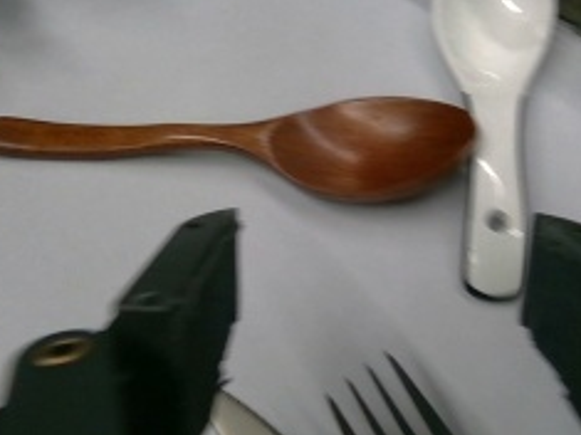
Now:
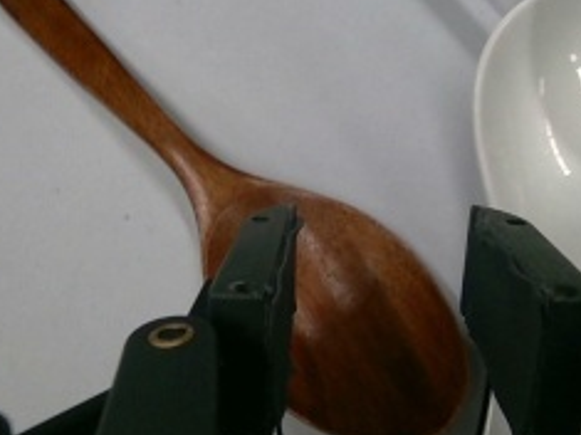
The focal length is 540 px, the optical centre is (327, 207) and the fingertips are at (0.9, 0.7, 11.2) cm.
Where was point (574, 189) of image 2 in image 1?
[507, 65]
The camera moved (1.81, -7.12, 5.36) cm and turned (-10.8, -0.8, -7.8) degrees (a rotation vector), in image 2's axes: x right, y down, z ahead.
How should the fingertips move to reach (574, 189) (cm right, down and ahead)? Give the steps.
In image 1: (507, 65)
Lens distortion: small
Without the rotation = (507, 65) rotated by (10.8, 0.8, 7.8) degrees = (554, -23)
Shift in y = -23 - 189 = -212 px
Pixels from centre = -23 - 207 = -230 px
Depth = (focal length · move down - pixels from centre · move ahead) / shift = (540 · (-7.12) - (-230) · 5.36) / (-212) = (-3844.8 - (-1232.8)) / (-212) = -2612 / (-212) = 12.3 cm
Right of the camera = (x - centre x) · depth / focal length = (574 - 327) · 12.3 / 540 = 5.6 cm
Down from the camera = (y - centre y) · depth / focal length = (189 - 207) · 12.3 / 540 = -0.4 cm
Offset = (right, down, depth) - fingertips = (5.6, -0.4, 12.3) - (0.9, 0.7, 11.2) = (4.7, -1.1, 1.1) cm
Would closing now pinch that exact spot? maybe
